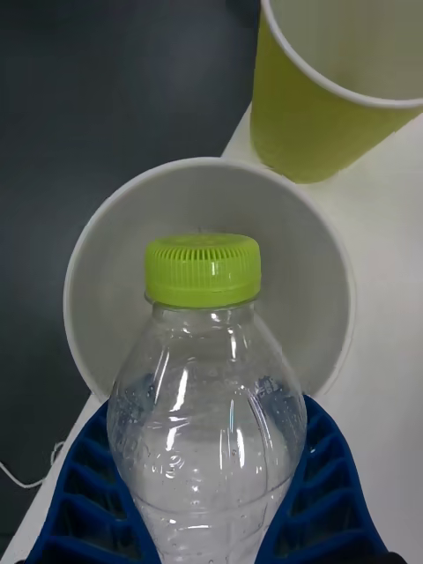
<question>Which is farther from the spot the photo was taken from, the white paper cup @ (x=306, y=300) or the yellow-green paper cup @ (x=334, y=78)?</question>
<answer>The yellow-green paper cup.</answer>
